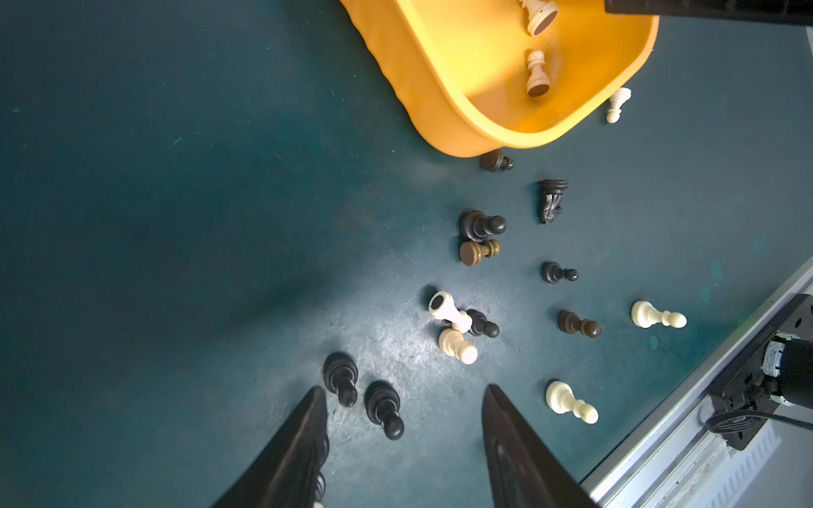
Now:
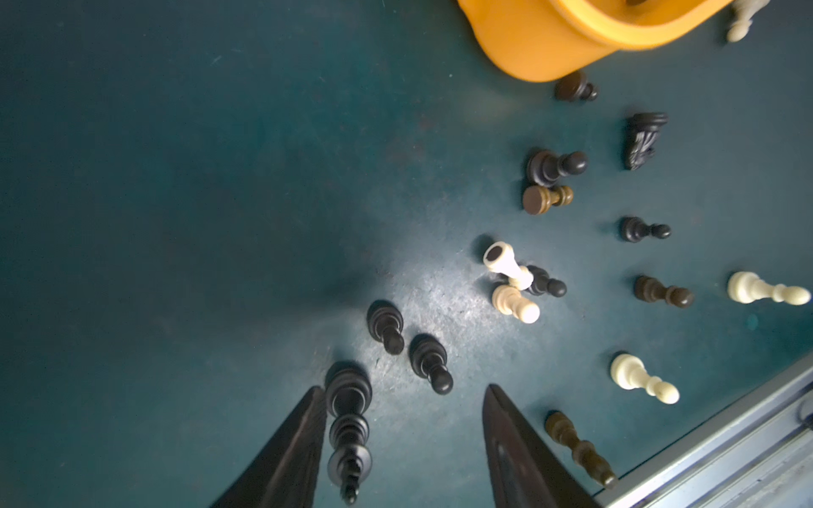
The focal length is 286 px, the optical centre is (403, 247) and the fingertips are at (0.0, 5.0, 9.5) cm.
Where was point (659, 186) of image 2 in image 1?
[569, 236]
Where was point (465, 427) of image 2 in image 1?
[421, 468]
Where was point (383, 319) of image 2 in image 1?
[338, 372]
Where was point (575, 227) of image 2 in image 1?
[505, 273]
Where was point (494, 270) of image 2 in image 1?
[437, 317]
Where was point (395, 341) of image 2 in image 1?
[349, 393]
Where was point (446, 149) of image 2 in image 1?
[391, 212]
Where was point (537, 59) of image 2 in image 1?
[459, 143]
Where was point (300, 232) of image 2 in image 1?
[257, 294]
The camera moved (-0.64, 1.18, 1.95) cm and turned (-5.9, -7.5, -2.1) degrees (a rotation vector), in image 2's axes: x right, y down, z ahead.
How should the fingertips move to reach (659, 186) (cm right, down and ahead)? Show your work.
Same point in image 1: (569, 236)
Lens distortion: small
With the camera's turn undone = (569, 236) rotated by (5.9, 7.5, 2.1) degrees = (626, 211)
Disparity in x = 626 - 659 = -33 px
Pixels from centre = 626 - 403 = 223 px
Depth = (focal length * move right - pixels from centre * move ahead) / disparity = (286 * (-0.64) - 223 * 1.95) / (-33) = (-183.04 - 434.85) / (-33) = -617.89 / (-33) = 18.7 cm
Right of the camera: about 16.9 cm
Down from the camera: about -3.7 cm
From the fingertips = (right, down, depth) - fingertips = (16.9, -3.7, 18.7) - (0.0, 5.0, 9.5) = (16.9, -8.7, 9.2) cm
Between the fingers? no
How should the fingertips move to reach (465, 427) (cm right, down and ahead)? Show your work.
Same point in image 1: (421, 468)
Lens distortion: small
With the camera's turn undone = (421, 468) rotated by (5.9, 7.5, 2.1) degrees = (449, 428)
Disparity in x = 449 - 465 = -16 px
Pixels from centre = 449 - 403 = 46 px
Depth = (focal length * move right - pixels from centre * move ahead) / disparity = (286 * (-0.64) - 46 * 1.95) / (-16) = (-183.04 - 89.7) / (-16) = -272.74 / (-16) = 17.0 cm
Right of the camera: about 3.8 cm
Down from the camera: about 10.0 cm
From the fingertips = (right, down, depth) - fingertips = (3.8, 10.0, 17.0) - (0.0, 5.0, 9.5) = (3.8, 5.0, 7.5) cm
Between the fingers? no
